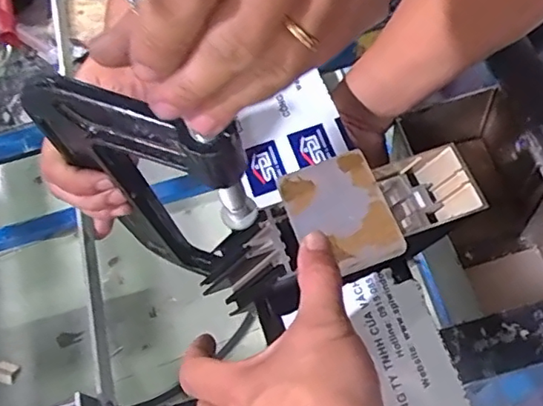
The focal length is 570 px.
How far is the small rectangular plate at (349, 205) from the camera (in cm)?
36.1
